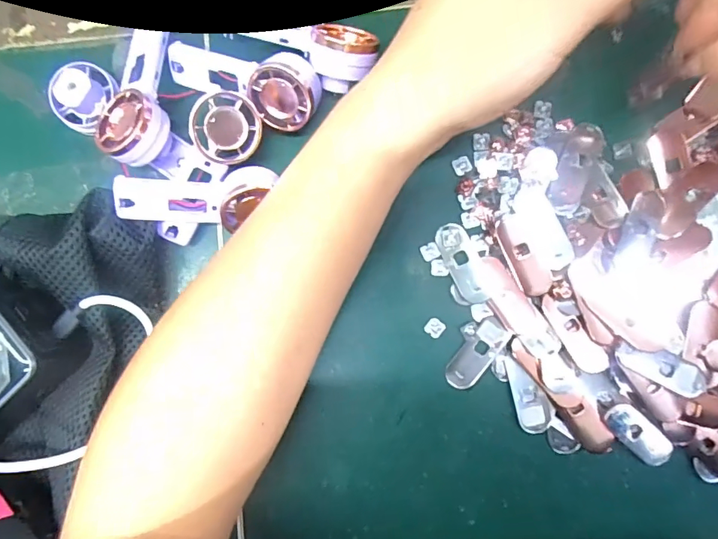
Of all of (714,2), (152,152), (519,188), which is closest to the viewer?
(714,2)

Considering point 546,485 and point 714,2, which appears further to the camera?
point 546,485

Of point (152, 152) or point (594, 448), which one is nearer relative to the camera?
point (152, 152)

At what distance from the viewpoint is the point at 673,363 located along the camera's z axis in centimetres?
27.5

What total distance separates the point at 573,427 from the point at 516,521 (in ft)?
0.216

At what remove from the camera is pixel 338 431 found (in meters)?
0.284

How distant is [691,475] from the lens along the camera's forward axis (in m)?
0.288

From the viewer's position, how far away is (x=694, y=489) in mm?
290

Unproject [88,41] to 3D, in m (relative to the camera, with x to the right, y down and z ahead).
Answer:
(-0.177, -0.149, 0.285)

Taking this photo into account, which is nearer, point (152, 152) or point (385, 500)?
point (152, 152)

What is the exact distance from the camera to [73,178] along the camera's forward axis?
0.282 meters

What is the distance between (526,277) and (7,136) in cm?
34.0

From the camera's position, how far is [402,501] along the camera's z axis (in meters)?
0.286

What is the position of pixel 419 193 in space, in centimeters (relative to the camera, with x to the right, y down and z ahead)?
(3.7, -4.7, 28.9)

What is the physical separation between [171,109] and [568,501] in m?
0.336

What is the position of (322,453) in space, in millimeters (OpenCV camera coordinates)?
(-23, 114, 283)

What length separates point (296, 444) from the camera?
283 millimetres

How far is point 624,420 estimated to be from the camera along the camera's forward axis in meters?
0.284

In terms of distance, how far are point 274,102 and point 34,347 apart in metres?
0.193

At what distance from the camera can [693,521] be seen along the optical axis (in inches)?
11.37

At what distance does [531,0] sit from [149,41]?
0.697 ft

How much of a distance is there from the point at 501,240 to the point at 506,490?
150 millimetres

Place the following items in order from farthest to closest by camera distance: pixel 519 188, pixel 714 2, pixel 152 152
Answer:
pixel 519 188 → pixel 152 152 → pixel 714 2
